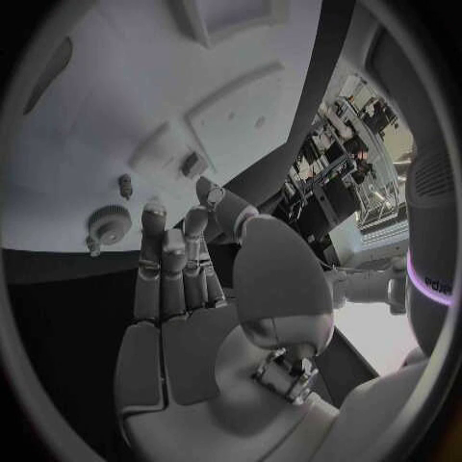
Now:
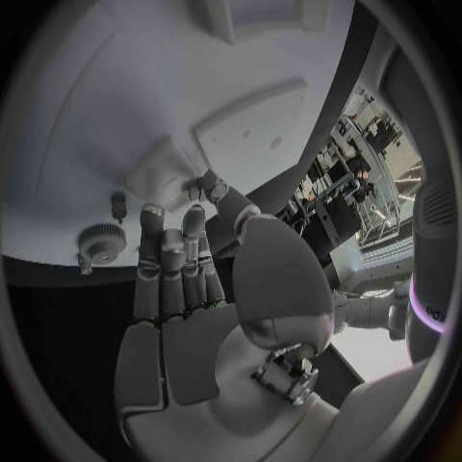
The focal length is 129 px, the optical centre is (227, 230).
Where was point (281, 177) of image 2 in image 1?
[272, 156]
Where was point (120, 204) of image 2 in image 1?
[127, 184]
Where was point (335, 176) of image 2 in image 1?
[332, 157]
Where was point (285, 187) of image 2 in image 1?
[279, 166]
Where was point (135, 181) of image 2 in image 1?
[139, 163]
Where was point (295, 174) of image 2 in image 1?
[287, 154]
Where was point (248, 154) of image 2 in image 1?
[236, 134]
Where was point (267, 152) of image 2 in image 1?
[253, 131]
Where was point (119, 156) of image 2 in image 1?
[126, 143]
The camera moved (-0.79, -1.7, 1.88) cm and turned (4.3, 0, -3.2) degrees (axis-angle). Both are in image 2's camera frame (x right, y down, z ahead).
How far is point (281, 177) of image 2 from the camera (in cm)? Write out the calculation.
In image 1: (272, 156)
Lens distortion: too large to triangulate
Depth ≈ 25.8 cm
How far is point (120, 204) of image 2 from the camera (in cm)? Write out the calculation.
In image 1: (127, 184)
Lens distortion: too large to triangulate
Depth ≈ 8.7 cm
